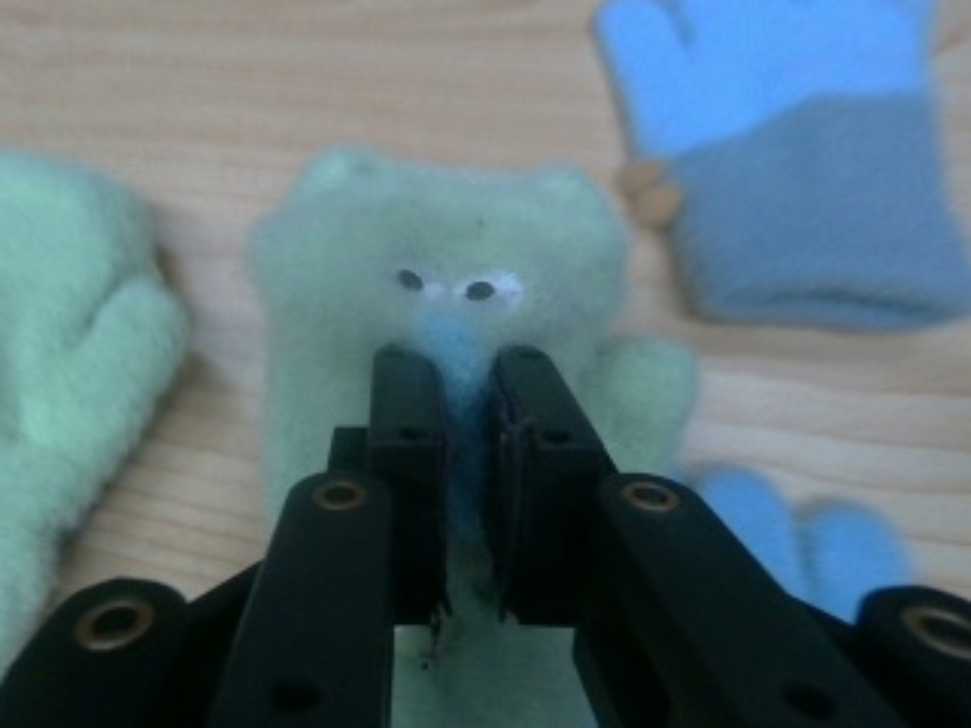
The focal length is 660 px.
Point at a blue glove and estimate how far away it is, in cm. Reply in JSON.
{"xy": [793, 168], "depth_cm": 15.0}
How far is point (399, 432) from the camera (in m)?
0.08
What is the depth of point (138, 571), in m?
0.13
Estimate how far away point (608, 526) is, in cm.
6.8
